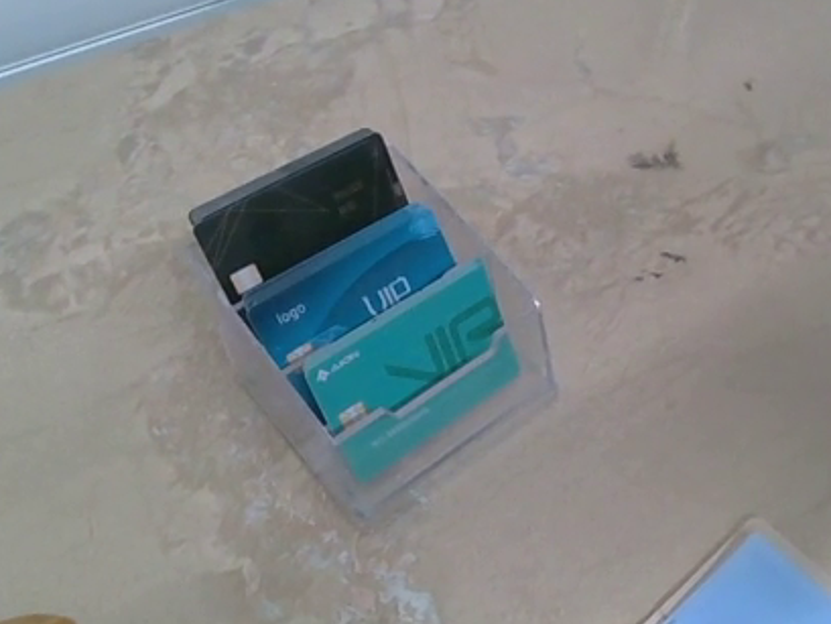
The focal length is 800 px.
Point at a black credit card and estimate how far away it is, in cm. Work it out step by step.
Pixel: (295, 212)
Edge pixels: (207, 259), (392, 166)
Span in the image = sqrt((392 - 207)^2 + (259 - 166)^2) = 207 px
Physical span: about 8.7 cm
Depth = focal length * physical span / span in the image = 800 * 8.7 / 207 = 33.6 cm
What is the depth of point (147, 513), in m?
0.31
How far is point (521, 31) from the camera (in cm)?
52.1
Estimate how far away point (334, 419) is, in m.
0.30
